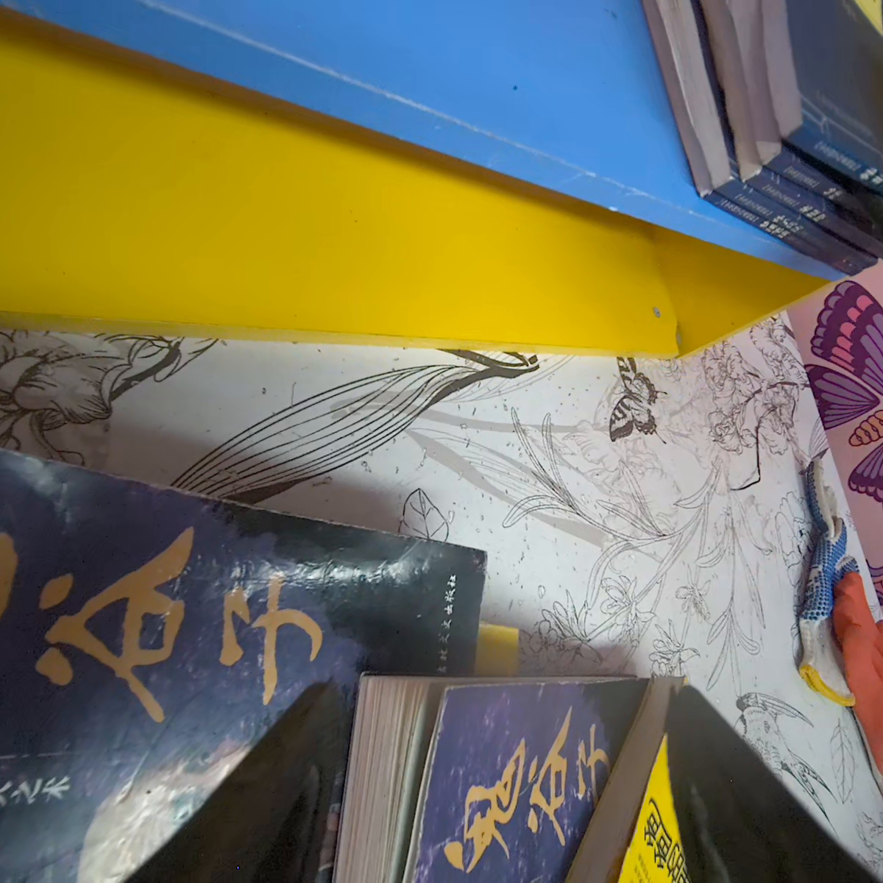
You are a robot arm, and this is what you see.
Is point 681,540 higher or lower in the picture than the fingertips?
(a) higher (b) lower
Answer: (a)
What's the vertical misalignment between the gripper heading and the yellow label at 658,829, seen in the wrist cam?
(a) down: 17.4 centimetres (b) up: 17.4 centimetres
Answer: (a)
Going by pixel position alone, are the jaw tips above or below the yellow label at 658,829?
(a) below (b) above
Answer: (b)
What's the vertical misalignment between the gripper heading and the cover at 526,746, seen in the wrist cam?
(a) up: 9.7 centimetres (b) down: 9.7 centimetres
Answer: (b)
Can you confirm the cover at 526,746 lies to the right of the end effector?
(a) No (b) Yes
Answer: (b)
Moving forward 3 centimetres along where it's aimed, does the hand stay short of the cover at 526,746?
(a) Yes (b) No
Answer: (a)
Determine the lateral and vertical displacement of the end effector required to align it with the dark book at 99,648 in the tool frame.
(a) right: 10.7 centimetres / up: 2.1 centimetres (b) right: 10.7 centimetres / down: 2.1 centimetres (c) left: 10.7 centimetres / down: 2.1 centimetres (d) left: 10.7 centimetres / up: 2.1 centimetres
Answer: (c)
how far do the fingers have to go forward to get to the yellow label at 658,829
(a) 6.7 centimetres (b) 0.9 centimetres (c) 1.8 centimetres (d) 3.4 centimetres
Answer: (a)
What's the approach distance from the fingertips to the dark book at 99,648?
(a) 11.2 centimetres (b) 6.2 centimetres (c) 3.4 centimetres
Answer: (c)
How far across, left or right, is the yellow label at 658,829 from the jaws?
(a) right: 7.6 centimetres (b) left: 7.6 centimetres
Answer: (a)
